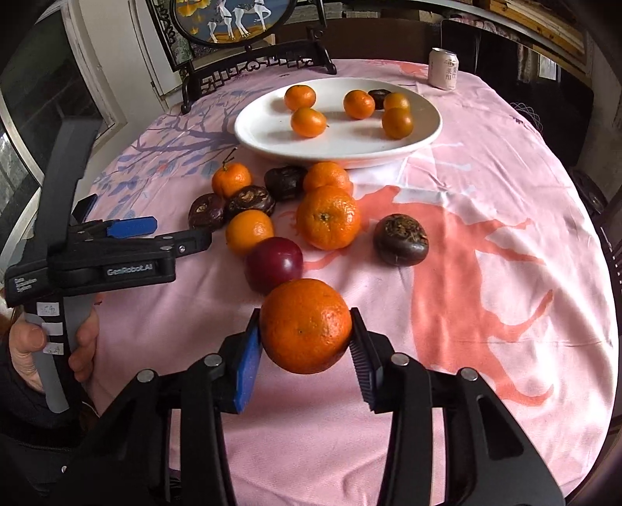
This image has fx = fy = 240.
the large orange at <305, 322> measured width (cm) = 4
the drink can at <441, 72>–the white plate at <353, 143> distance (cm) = 34
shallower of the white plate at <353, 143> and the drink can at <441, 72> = white plate
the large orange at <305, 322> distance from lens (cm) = 10
